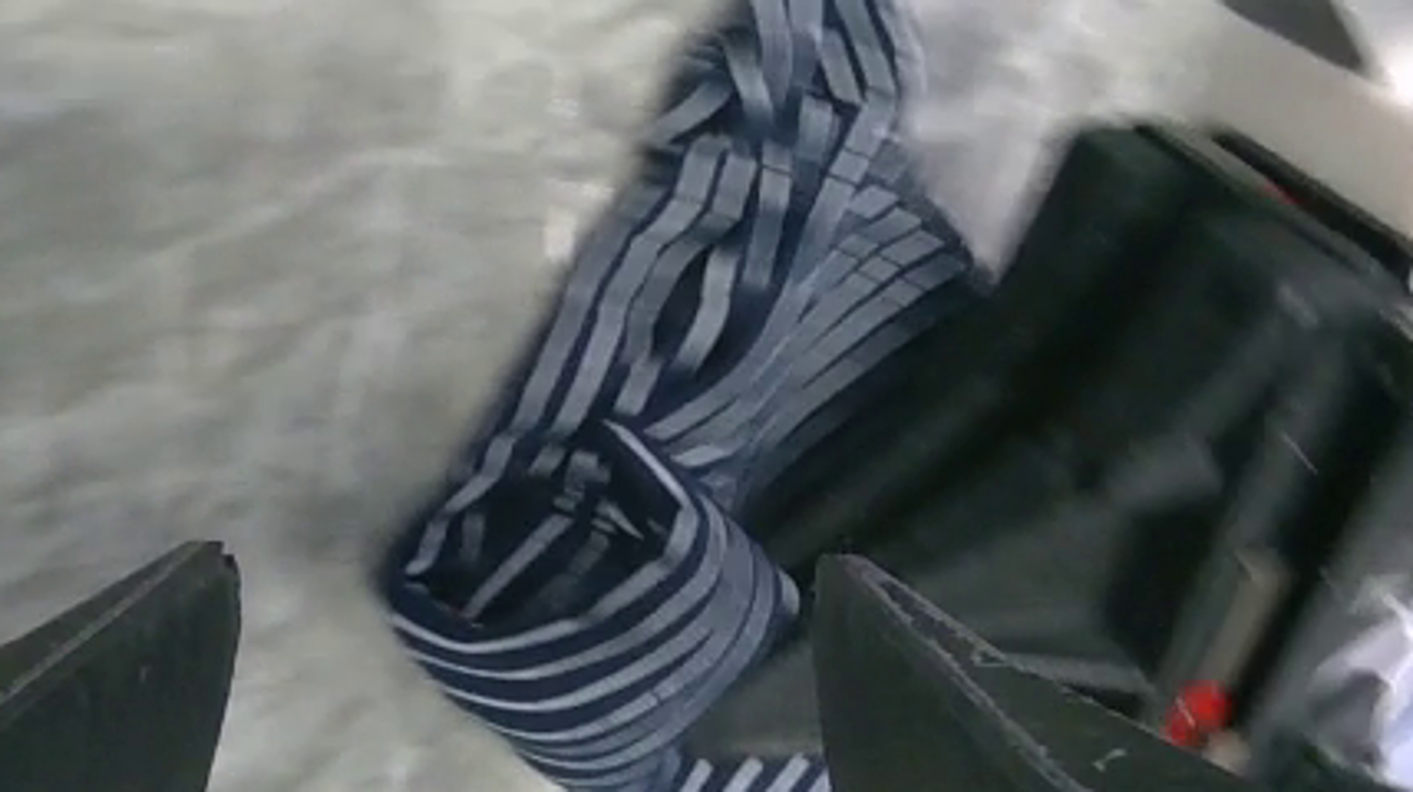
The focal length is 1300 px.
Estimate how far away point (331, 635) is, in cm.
20.3
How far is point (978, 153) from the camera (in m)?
0.29
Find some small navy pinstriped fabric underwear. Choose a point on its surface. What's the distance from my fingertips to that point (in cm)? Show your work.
Where the fingertips would meet: at (521, 578), depth ≈ 14.9 cm
Small navy pinstriped fabric underwear: at (582, 589), depth ≈ 20.2 cm
Forward = object depth - fingertip depth = 20.2 - 14.9 = 5.3 cm
Right of the fingertips ≈ 0.7 cm
Down from the fingertips ≈ 0.8 cm
Distance = √(forward² + right² + down²) = √(5.3² + 0.7² + 0.8²) = 5.4 cm
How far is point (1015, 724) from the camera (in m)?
0.09
